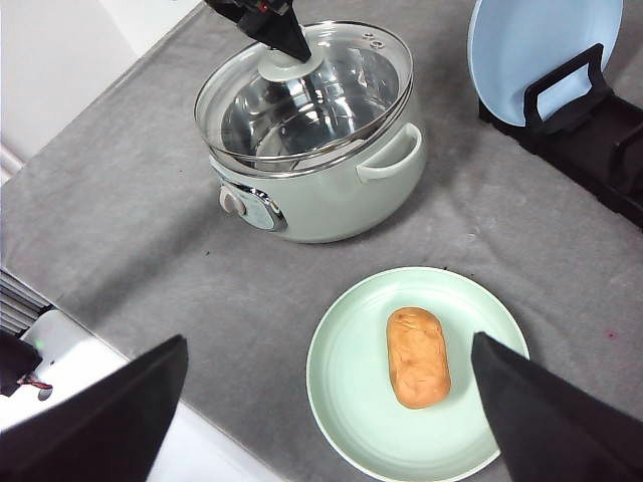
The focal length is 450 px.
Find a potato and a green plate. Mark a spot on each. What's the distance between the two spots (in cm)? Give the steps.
Potato: at (418, 356), depth ≈ 39.1 cm
Green plate: at (347, 402), depth ≈ 42.5 cm
Difference in the image plane ≈ 7.9 cm
Depth difference = 42.5 - 39.1 = 3.4 cm
Distance = sqrt(difference in the image plane^2 + depth difference^2) = sqrt(7.9^2 + 3.4^2) = 8.6 cm
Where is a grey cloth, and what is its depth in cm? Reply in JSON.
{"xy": [152, 232], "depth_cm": 63.4}
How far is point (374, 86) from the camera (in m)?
0.530
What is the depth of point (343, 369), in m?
0.444
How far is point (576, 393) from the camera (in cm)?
9.2
